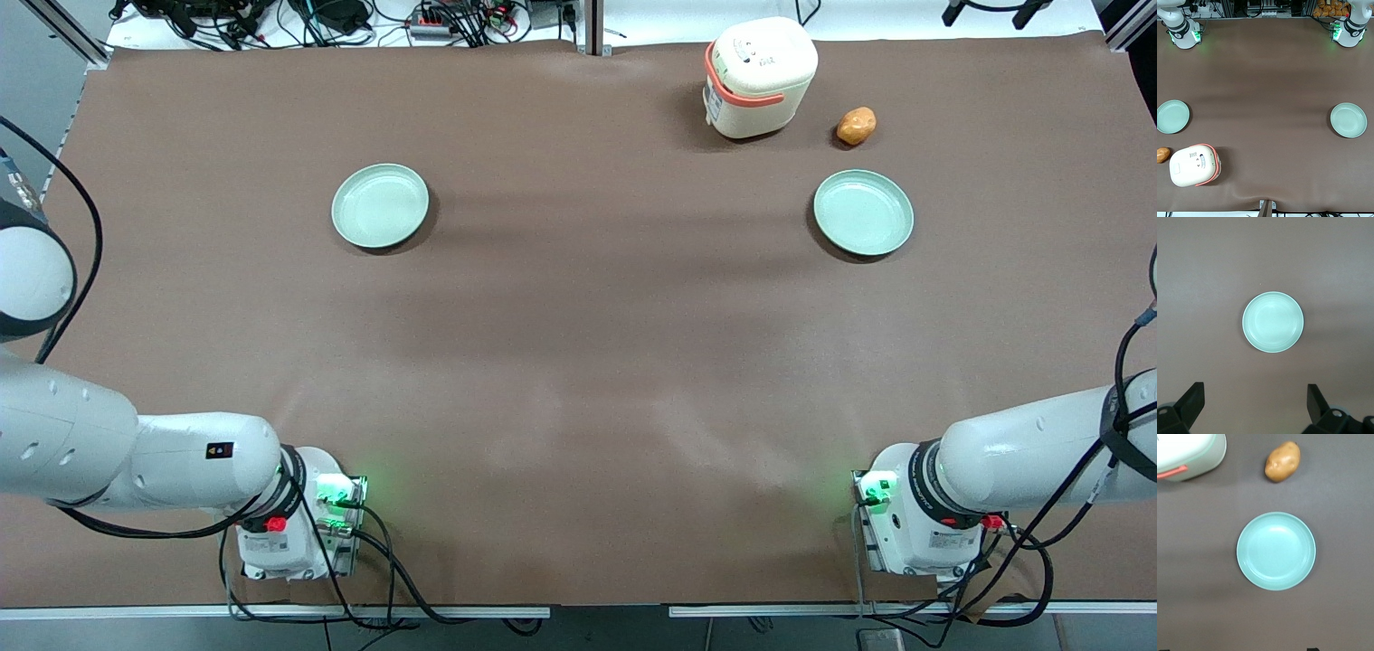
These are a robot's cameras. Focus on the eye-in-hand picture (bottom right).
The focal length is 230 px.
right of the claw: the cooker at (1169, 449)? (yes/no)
no
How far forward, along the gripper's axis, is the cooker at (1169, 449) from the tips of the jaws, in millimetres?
279 millimetres ahead.
